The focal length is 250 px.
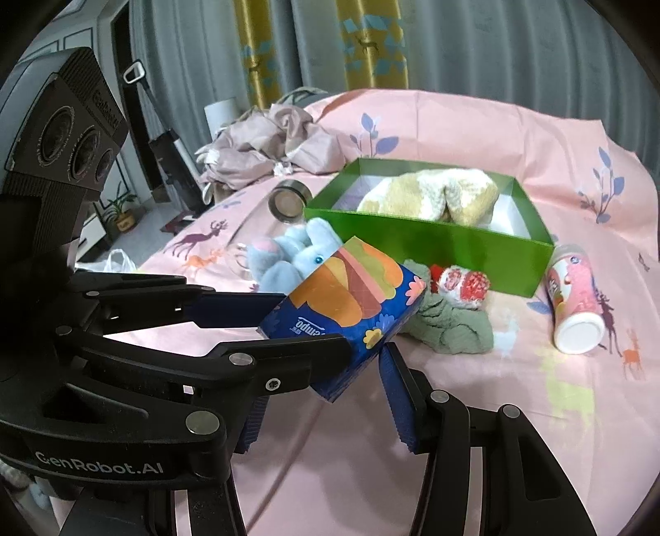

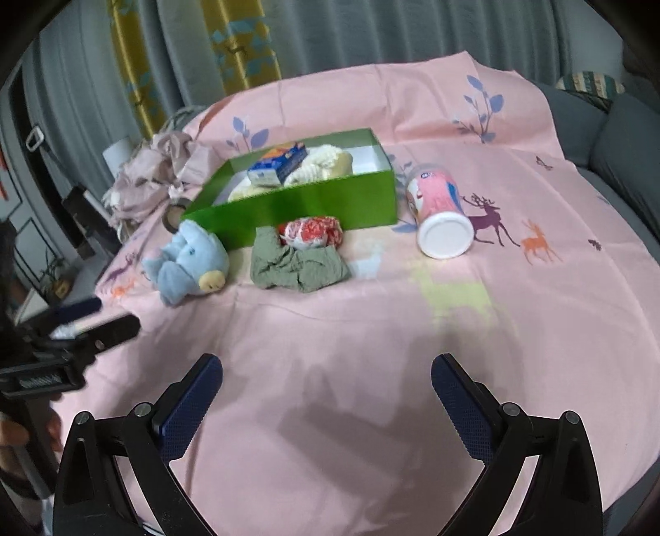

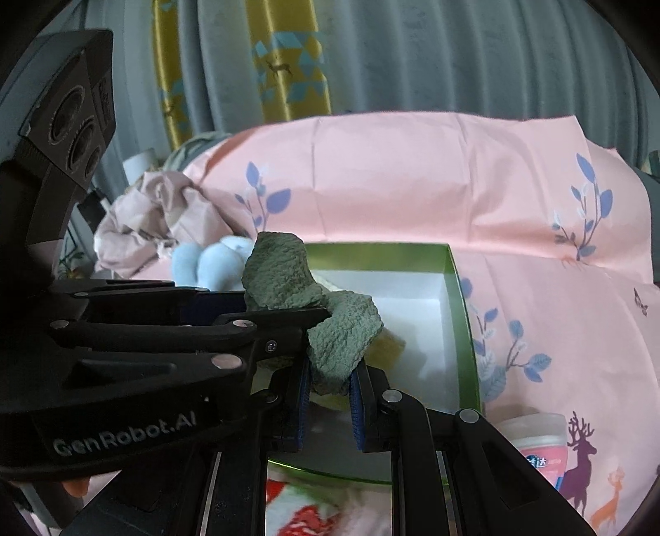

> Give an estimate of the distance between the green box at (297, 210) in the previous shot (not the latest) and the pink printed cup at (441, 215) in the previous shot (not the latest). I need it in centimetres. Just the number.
15
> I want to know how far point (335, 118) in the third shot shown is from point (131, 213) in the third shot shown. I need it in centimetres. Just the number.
42
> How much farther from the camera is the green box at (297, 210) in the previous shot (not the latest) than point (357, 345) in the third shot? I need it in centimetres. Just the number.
18
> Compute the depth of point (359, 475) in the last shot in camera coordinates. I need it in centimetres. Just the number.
14
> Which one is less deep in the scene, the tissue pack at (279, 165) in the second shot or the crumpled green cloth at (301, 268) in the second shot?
crumpled green cloth
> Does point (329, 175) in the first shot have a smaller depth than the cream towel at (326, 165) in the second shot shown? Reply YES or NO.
NO
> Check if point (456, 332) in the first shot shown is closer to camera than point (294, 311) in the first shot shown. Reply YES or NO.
NO
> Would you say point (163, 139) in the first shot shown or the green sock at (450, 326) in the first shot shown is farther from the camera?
point (163, 139) in the first shot shown
